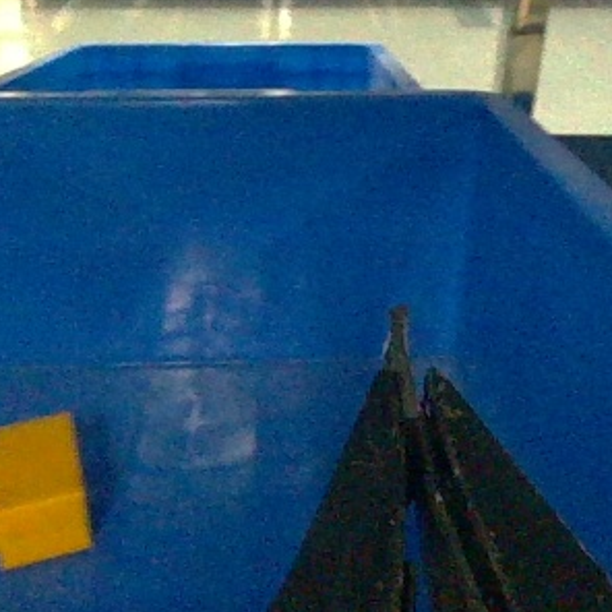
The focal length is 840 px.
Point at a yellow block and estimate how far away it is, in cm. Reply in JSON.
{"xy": [23, 488], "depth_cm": 35.2}
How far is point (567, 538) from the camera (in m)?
0.07
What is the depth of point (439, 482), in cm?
8.6
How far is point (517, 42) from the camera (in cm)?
86.8
